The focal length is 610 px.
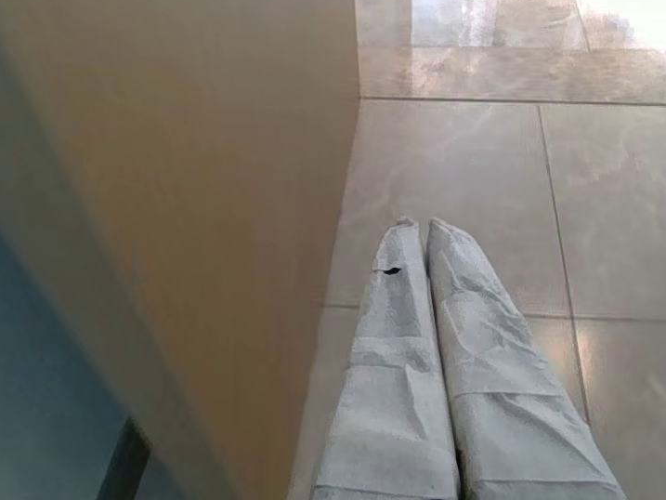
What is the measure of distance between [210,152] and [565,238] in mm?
781

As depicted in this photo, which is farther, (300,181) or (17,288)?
(300,181)

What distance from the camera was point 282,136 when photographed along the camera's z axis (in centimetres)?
69.1

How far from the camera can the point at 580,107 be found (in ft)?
4.382

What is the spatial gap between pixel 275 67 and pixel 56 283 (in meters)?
0.375

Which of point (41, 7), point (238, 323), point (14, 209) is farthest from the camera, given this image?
point (238, 323)

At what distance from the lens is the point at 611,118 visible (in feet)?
4.262

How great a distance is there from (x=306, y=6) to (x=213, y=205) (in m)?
0.422

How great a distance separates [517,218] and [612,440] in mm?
448

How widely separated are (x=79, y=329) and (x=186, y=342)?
75 mm

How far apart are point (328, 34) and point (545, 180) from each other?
51.4 centimetres

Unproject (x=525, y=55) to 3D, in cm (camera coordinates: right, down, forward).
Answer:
(48.6, -49.1, 151.4)

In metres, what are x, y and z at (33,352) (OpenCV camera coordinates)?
(-0.294, 0.102, 0.608)

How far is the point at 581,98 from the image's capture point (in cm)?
136.5

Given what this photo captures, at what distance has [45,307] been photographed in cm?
62.1

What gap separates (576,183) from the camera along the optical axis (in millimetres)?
1160

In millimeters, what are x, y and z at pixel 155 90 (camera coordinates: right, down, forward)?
(-106, -95, 373)

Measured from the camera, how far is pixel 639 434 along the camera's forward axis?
788 mm

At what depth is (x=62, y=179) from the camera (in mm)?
294

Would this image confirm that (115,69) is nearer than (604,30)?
Yes

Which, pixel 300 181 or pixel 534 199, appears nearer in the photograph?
pixel 300 181

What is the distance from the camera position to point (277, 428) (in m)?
0.701

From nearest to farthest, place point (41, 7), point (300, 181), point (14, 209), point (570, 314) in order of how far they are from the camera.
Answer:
1. point (41, 7)
2. point (14, 209)
3. point (300, 181)
4. point (570, 314)
